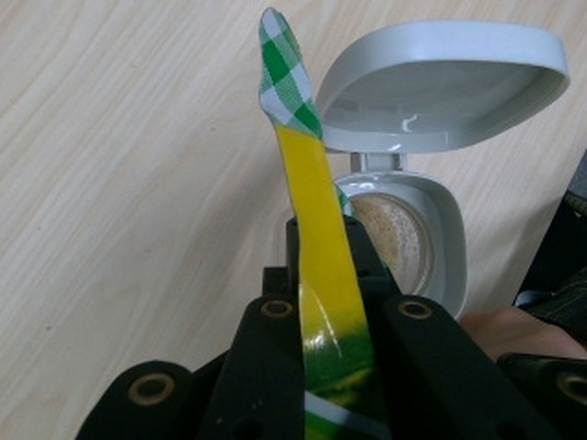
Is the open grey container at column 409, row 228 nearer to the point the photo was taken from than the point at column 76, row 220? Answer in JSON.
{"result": true}

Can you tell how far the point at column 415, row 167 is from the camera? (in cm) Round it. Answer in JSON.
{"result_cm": 29}

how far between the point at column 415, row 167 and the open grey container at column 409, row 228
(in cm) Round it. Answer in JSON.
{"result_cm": 11}

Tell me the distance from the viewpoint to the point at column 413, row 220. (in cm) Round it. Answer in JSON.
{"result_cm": 20}

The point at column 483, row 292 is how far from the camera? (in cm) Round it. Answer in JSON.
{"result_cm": 29}

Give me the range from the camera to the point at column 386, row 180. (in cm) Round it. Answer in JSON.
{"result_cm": 19}

